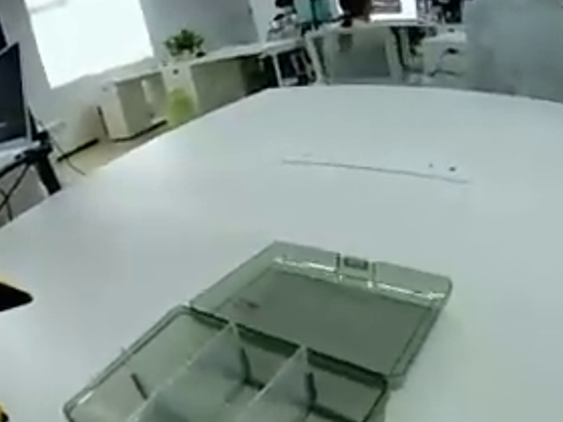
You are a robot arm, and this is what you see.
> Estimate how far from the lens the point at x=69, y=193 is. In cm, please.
approximately 78.9 cm
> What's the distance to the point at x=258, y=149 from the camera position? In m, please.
approximately 0.771 m
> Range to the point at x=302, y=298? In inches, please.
approximately 12.9 in
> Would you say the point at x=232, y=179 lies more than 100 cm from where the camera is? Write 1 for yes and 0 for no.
0
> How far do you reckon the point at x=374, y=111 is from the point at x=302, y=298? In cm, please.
approximately 68.0 cm
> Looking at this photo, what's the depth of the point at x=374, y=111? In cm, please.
approximately 91.2 cm
